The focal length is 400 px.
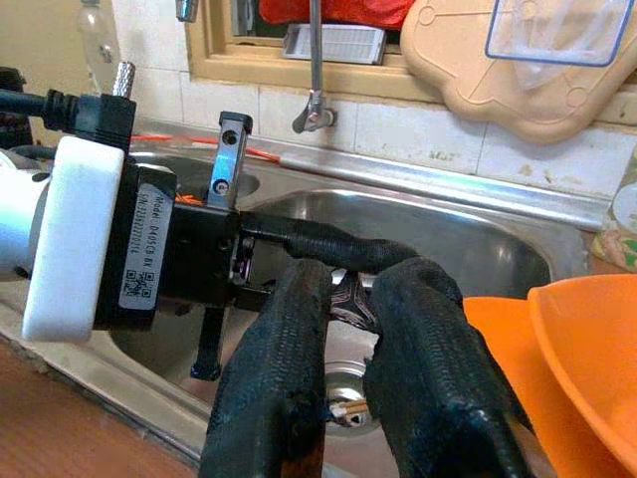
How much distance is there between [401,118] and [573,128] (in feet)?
0.712

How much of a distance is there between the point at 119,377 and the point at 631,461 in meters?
0.256

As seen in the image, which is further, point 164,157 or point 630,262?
point 164,157

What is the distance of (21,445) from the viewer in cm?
20.5

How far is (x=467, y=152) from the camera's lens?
54.9cm

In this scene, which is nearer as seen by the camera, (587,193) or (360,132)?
(587,193)

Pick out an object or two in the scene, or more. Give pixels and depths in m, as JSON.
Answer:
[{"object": "white sticker", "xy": [144, 247], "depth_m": 0.128}]

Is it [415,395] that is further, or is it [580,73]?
[580,73]

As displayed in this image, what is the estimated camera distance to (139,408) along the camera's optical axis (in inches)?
8.80

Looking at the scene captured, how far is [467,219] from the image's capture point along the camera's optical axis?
1.598 ft

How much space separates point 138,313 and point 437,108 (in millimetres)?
518

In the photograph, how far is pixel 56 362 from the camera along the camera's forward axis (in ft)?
0.818

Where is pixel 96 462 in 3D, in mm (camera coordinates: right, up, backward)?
(-110, -112, -198)

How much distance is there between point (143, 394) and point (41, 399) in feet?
0.188

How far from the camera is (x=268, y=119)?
0.696 metres

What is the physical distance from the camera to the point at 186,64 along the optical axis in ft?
2.444

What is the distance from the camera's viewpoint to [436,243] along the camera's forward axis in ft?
1.675

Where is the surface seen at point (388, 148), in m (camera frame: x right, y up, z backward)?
(0.108, 0.133, -0.605)
